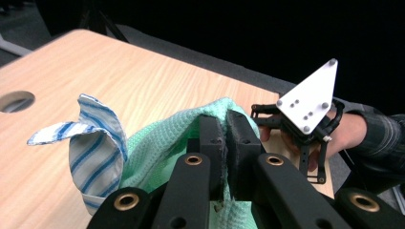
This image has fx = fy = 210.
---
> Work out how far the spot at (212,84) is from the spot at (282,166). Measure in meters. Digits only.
0.387
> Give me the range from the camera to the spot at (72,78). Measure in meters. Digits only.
0.382
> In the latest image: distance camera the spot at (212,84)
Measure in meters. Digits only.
0.446
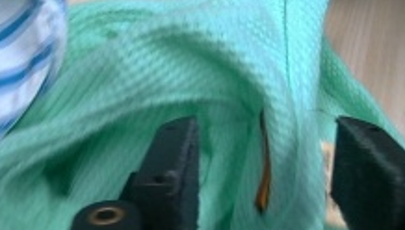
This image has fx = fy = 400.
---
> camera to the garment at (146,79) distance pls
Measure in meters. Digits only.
0.102
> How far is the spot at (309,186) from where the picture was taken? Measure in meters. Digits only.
0.103
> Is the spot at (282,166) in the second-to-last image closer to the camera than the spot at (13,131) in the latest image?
Yes.
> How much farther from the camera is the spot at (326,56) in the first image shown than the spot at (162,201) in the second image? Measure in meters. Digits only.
1.137
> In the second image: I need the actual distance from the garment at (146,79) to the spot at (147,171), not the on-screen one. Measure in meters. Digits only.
0.032
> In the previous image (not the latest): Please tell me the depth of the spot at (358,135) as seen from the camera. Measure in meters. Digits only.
0.307
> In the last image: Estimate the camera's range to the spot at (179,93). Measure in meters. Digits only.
0.106
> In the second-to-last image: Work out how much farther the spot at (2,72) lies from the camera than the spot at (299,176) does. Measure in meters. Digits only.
0.299
